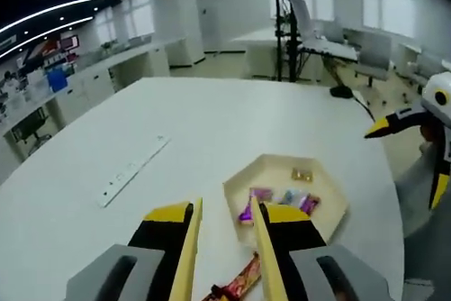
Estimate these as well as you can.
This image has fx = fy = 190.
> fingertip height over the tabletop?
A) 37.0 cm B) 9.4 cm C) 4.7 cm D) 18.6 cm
D
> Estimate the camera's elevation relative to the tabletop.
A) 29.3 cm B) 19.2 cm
A
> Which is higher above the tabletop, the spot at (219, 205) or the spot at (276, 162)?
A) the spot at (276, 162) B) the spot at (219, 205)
A
